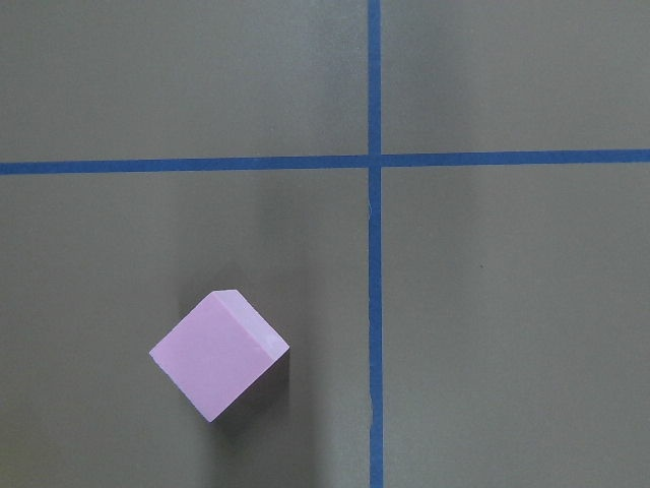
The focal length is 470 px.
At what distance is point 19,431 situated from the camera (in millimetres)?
381

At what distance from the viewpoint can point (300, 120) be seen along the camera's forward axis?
382 millimetres

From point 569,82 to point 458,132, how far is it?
0.10 meters

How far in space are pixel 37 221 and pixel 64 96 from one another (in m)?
0.11

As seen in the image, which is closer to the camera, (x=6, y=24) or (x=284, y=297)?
(x=284, y=297)

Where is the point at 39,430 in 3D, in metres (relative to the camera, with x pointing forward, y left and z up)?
(0.380, 0.233, -0.153)

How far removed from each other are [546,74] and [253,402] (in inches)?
13.72

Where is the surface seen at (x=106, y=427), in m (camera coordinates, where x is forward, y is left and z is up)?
(0.377, 0.177, -0.149)

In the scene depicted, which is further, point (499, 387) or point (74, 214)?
point (74, 214)

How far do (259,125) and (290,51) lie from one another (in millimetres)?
67

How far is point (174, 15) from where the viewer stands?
0.39 meters

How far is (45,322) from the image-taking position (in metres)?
0.39

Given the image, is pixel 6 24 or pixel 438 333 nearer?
pixel 438 333

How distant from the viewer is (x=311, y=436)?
0.37 m

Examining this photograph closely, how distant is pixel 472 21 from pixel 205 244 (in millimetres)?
281

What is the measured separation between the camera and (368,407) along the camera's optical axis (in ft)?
1.20

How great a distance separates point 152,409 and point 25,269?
0.516 ft

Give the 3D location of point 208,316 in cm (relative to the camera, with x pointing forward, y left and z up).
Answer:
(29.4, 7.3, -4.7)

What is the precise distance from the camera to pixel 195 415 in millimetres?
374

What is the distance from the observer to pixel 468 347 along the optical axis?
0.36 meters

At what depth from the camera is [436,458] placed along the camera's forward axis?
14.16 inches
